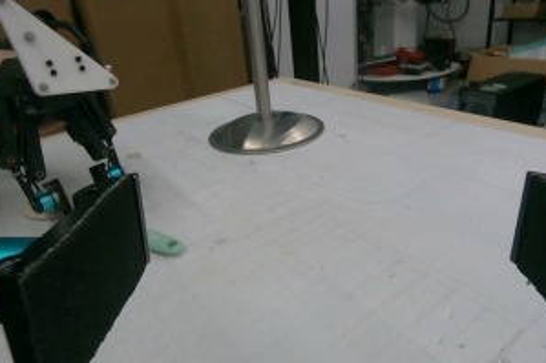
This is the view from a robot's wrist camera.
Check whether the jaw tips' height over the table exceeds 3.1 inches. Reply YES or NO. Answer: YES
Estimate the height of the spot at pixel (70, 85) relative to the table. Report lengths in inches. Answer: 4.7 inches
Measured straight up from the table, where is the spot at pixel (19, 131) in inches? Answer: 3.4 inches
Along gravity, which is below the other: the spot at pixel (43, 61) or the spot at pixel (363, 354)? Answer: the spot at pixel (363, 354)
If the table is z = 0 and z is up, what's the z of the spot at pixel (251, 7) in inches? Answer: 6.0 inches
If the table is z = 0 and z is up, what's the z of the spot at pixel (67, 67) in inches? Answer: 5.1 inches
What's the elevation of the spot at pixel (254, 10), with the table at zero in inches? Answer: 5.8 inches
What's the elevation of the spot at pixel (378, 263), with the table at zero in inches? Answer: 0.0 inches
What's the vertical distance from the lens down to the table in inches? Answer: 6.5 inches
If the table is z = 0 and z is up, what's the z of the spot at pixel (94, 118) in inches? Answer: 3.1 inches
